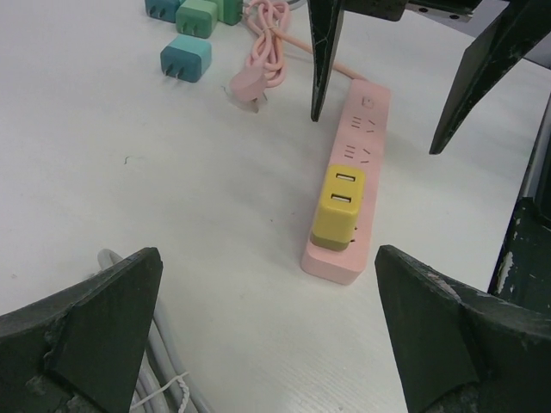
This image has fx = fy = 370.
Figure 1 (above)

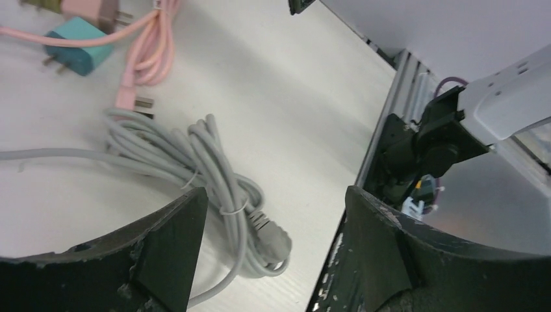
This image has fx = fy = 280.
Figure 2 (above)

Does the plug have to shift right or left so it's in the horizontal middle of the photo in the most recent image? right
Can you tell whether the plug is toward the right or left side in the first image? left
